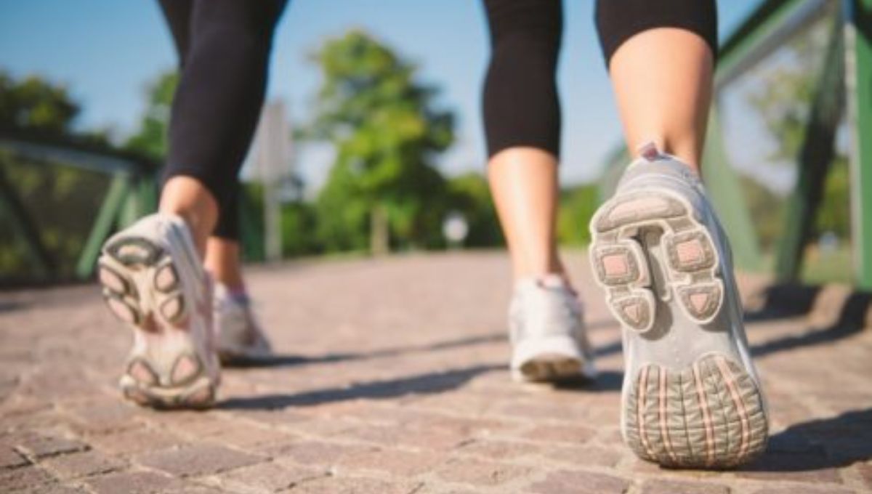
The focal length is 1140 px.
> 6 centimeters wide hole, the white running shoe at (676, 320) pass or not
Yes or no?
no
> What distance is the brick paving stone at (196, 459) from the camera at? Use cm.
approx. 97.0 centimeters
> What is the true length of the white running shoe at (676, 320), not its size in pixels? Use cm.
approx. 25.2 centimeters
